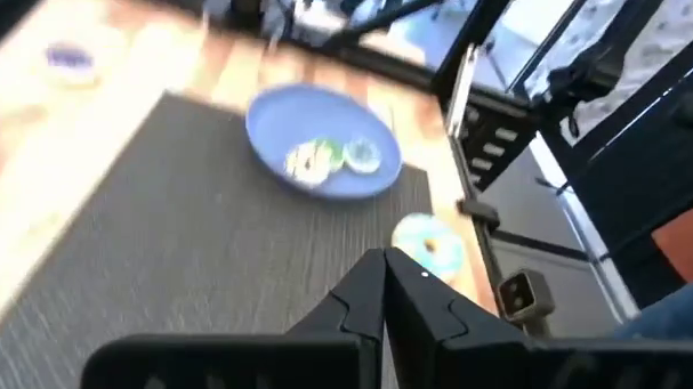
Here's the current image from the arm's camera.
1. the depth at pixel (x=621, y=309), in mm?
1679 millimetres
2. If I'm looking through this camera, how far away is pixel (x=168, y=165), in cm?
38.9 centimetres
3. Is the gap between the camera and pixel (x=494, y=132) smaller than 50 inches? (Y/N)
Y
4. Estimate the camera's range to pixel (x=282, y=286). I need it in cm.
34.0 centimetres
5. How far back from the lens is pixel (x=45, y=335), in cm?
25.6 centimetres
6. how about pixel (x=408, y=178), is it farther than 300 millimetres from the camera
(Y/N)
Y
